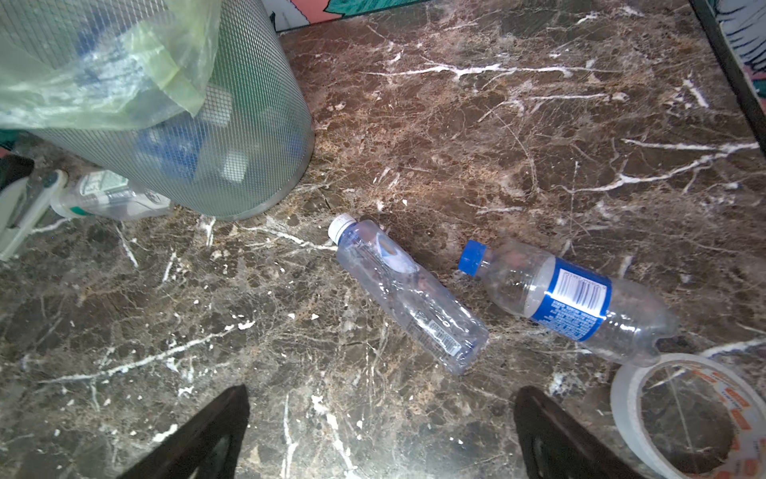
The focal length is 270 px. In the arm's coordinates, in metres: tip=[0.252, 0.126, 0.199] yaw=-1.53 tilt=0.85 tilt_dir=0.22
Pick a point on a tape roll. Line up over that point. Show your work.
Tape roll: at (683, 414)
Where the gripper would land: (416, 373)
Error right in the picture ~ 0.219 m
Error up in the picture ~ -0.030 m
Picture right, in the arm's axes = (cos(yaw), sin(yaw)) = (cos(-1.53), sin(-1.53)) = (0.041, -0.999)
Picture up, in the arm's axes = (-sin(yaw), cos(yaw)) = (0.999, 0.041)
Move = error right * picture right + error up * picture up = 0.219 * (0.041, -0.999) + (-0.030) * (0.999, 0.041) = (-0.021, -0.220) m
Goal = tip + move = (0.252, 0.126) + (-0.021, -0.220) = (0.231, -0.094) m
Distance to move = sqrt((-0.021)**2 + (-0.220)**2) = 0.221 m
Already lined up (within 0.02 m)? 0.221 >= 0.02, so no
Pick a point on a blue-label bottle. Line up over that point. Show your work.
Blue-label bottle: at (567, 294)
Where the gripper would land: (416, 373)
Error right in the picture ~ 0.126 m
Error up in the picture ~ 0.056 m
Picture right, in the arm's axes = (cos(yaw), sin(yaw)) = (cos(-1.53), sin(-1.53)) = (0.041, -0.999)
Picture up, in the arm's axes = (-sin(yaw), cos(yaw)) = (0.999, 0.041)
Move = error right * picture right + error up * picture up = 0.126 * (0.041, -0.999) + 0.056 * (0.999, 0.041) = (0.061, -0.124) m
Goal = tip + move = (0.252, 0.126) + (0.061, -0.124) = (0.313, 0.002) m
Distance to move = sqrt(0.061**2 + (-0.124)**2) = 0.138 m
Already lined up (within 0.02 m)? 0.138 >= 0.02, so no
